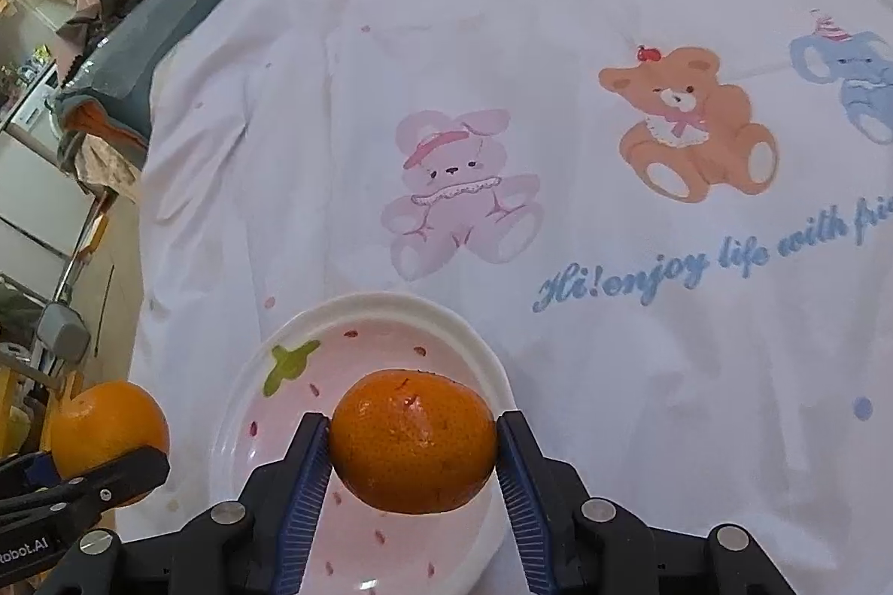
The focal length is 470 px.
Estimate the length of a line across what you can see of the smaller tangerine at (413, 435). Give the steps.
Physical size ≈ 3.7 cm
Edges: (413, 368), (413, 515)
Size in pixels = 515 - 368 = 147 px
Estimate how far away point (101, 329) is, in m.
1.547
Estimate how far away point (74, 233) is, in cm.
206.3
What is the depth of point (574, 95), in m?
0.286
